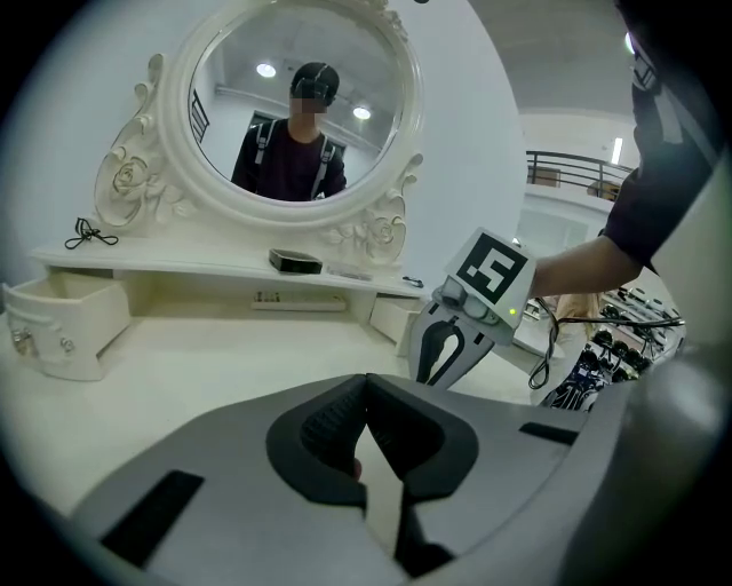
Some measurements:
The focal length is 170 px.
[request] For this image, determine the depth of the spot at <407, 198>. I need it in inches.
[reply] Estimated at 16.2 in.
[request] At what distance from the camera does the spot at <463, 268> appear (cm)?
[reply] Around 17.1 cm.
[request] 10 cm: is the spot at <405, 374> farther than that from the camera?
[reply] yes
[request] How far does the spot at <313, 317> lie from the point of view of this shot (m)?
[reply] It's about 0.313 m away.
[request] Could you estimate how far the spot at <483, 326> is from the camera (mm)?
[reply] About 169 mm from the camera.
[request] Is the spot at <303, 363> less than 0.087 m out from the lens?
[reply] no
